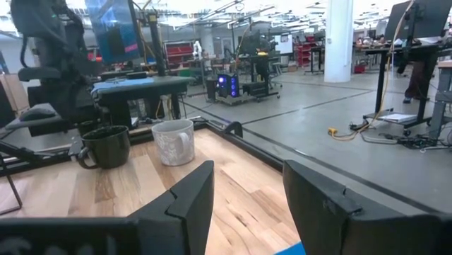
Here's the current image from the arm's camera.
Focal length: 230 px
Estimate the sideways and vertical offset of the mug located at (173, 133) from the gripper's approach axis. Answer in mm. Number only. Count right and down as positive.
[-135, 141]
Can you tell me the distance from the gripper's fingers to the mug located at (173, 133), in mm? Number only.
441
